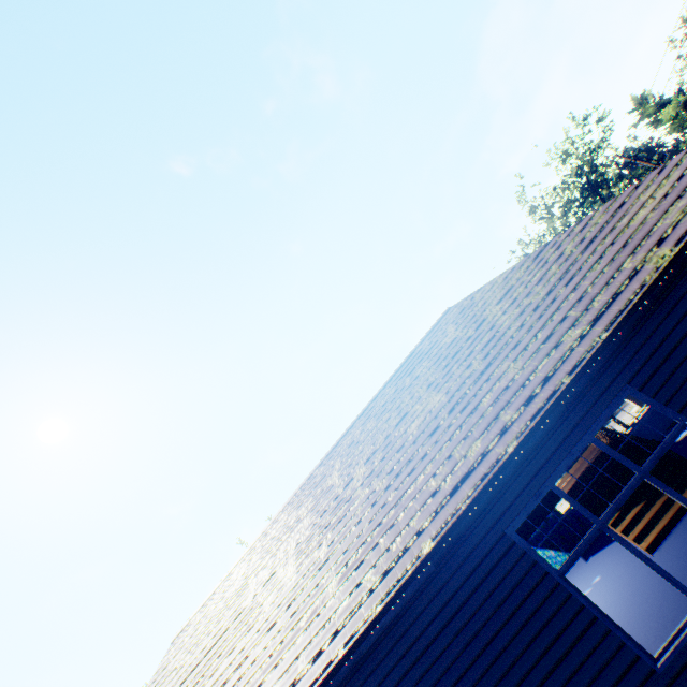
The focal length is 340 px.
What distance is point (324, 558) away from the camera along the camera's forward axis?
755 centimetres

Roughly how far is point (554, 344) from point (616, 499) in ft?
8.41

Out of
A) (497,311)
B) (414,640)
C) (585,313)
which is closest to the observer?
(414,640)

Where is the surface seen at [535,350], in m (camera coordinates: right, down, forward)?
(3.62, 0.13, 6.49)

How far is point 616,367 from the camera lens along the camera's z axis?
17.5 ft

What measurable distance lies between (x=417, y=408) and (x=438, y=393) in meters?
0.74

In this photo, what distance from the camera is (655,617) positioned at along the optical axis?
6.43 meters

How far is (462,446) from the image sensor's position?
20.8 feet

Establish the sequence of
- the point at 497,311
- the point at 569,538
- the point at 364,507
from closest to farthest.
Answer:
1. the point at 364,507
2. the point at 497,311
3. the point at 569,538

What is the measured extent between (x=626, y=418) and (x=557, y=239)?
66.3ft

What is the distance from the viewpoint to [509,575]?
500cm

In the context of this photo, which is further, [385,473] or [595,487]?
[595,487]

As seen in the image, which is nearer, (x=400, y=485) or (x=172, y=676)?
(x=400, y=485)

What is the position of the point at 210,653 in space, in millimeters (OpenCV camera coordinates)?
(-3443, 8044, 8922)

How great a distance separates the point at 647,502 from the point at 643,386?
622cm

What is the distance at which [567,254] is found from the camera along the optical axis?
7922 mm

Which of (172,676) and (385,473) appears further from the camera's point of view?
(172,676)

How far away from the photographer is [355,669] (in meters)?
5.36

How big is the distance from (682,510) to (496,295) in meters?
6.65

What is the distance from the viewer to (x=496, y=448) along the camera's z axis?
18.3 ft

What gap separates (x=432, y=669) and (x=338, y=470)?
553 cm

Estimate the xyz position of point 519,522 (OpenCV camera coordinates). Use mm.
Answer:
(2635, 2683, 5156)

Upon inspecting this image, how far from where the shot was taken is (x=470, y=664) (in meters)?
4.84
